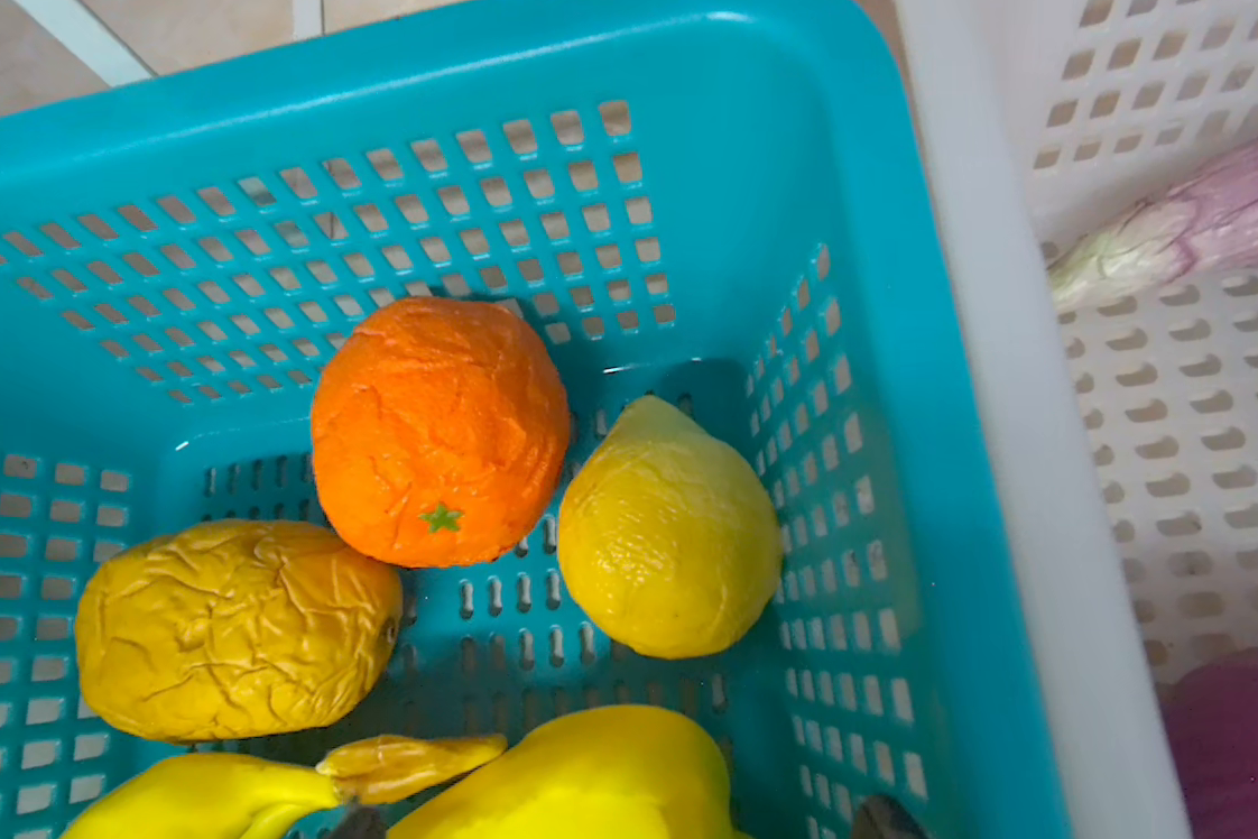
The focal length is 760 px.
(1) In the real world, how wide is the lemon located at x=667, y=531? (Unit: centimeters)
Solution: Roughly 5.2cm.
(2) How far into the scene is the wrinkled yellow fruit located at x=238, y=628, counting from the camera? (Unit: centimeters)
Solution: Roughly 18.7cm.
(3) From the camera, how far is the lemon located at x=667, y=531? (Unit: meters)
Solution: Roughly 0.166m.
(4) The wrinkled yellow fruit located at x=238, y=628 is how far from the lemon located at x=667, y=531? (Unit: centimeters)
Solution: Roughly 10.9cm.
